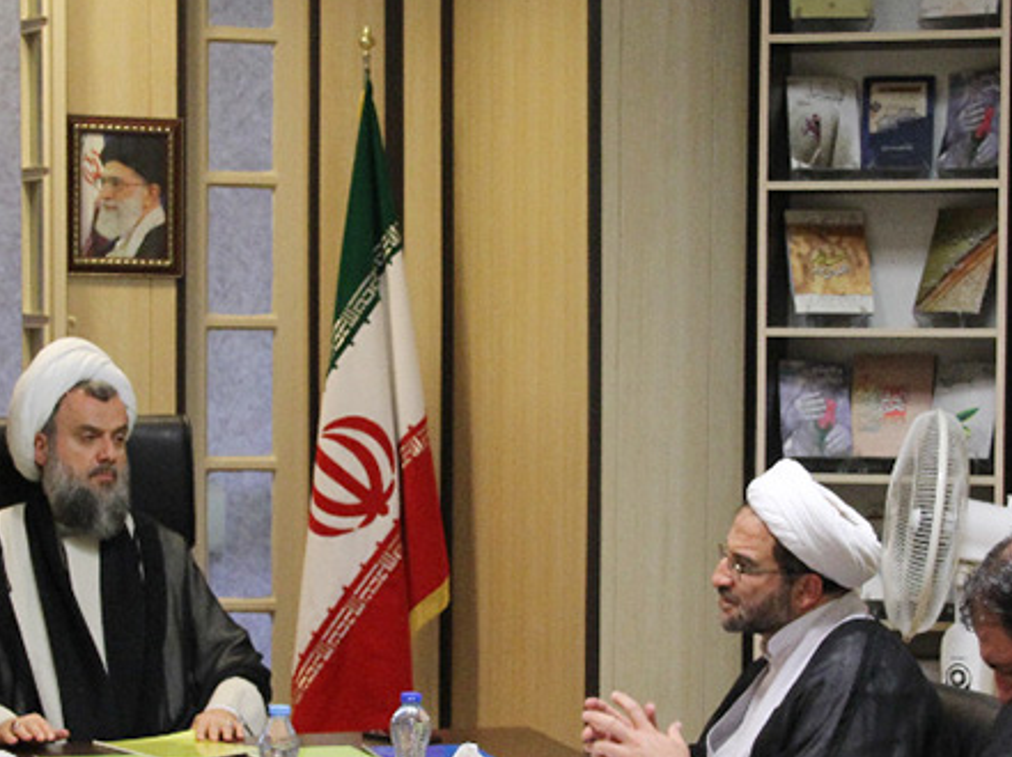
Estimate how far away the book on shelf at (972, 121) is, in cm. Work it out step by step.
Opposite edges: (969, 70), (967, 176)
True size ≈ 27.3 cm
Apparent size = √((969 − 967)² + (176 − 70)²) = 106 px
Focal length ≈ 2190 px
Distance from the camera = focal length × true size ÷ apparent size = 2190 × 27.3 ÷ 106 = 564.0 cm
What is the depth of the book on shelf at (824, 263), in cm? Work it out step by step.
Opposite edges: (829, 209), (829, 317)
True size ≈ 28.3 cm
Apparent size = 317 − 209 = 108 px
Distance from the camera = focal length × true size ÷ apparent size = 2190 × 28.3 ÷ 108 = 573.9 cm
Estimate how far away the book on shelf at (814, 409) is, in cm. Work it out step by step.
Opposite edges: (811, 361), (811, 459)
True size ≈ 25.9 cm
Apparent size = 459 − 361 = 98 px
Distance from the camera = focal length × true size ÷ apparent size = 2190 × 25.9 ÷ 98 = 578.8 cm
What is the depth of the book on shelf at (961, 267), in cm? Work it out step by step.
Opposite edges: (974, 205), (946, 317)
True size ≈ 30.0 cm
Apparent size = √((974 − 946)² + (317 − 205)²) = 115 px
Distance from the camera = focal length × true size ÷ apparent size = 2190 × 30.0 ÷ 115 = 571.3 cm
